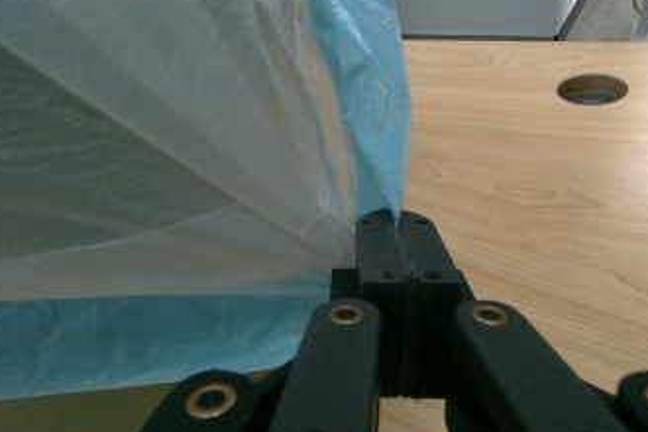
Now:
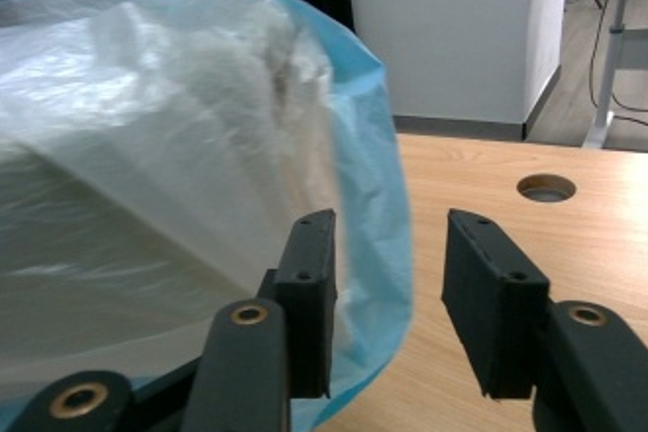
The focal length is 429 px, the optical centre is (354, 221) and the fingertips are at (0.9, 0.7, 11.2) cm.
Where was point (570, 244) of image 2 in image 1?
[621, 150]
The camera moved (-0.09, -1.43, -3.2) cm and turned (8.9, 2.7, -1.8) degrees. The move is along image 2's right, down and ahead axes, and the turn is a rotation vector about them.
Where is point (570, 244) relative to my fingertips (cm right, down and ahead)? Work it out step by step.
Match in image 1: (621, 150)
Lens distortion: small
Corrected for the turn = (621, 150) rotated by (-8.9, -2.7, 1.8) degrees = (592, 226)
Shift in x = 592 - 570 = 22 px
Pixels from centre = 592 - 354 = 238 px
Depth = (focal length * move right - pixels from centre * move ahead) / shift = (429 * (-0.09) - 238 * (-3.2)) / 22 = (-38.61 - (-761.6)) / 22 = 722.99 / 22 = 32.9 cm
Right of the camera = (x - centre x) * depth / focal length = (570 - 354) * 32.9 / 429 = 16.6 cm
Down from the camera = (y - centre y) * depth / focal length = (244 - 221) * 32.9 / 429 = 1.8 cm
From the fingertips = (right, down, depth) - fingertips = (16.6, 1.8, 32.9) - (0.9, 0.7, 11.2) = (15.7, 1.1, 21.7) cm
Between the fingers? no
